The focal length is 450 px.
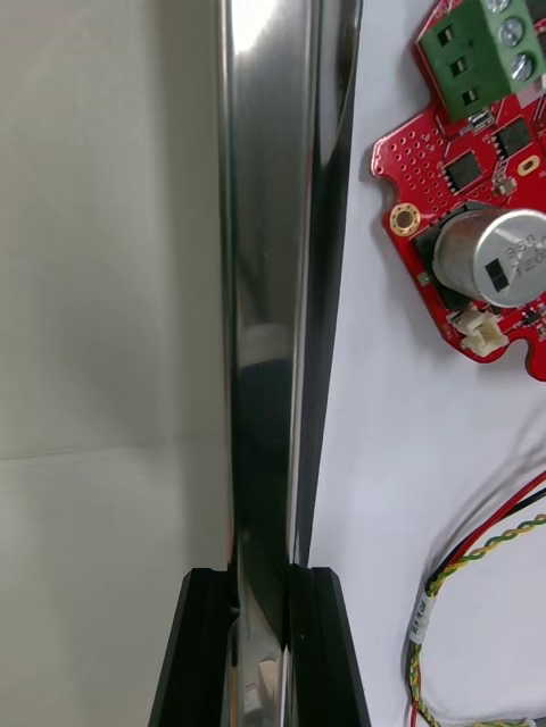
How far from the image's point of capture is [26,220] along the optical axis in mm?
83

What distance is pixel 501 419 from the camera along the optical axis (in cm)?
12.9

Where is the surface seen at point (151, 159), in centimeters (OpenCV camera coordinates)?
(-2.1, -3.8, 8.3)

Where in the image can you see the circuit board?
(477, 215)

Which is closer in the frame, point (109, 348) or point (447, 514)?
point (109, 348)

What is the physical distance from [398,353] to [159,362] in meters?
0.057

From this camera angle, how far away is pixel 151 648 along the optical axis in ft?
0.473

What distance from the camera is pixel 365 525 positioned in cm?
13.7

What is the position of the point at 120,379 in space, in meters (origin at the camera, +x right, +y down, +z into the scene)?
(-0.032, 0.004, 0.101)

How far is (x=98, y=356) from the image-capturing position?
0.097 metres

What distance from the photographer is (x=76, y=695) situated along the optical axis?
0.147 m

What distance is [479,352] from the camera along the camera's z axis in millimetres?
115

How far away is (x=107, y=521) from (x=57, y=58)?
10.3 cm

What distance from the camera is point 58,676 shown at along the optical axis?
0.142 m

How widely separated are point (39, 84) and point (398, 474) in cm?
12.4

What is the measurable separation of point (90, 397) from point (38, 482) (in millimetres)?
28

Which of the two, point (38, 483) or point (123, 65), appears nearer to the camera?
point (123, 65)
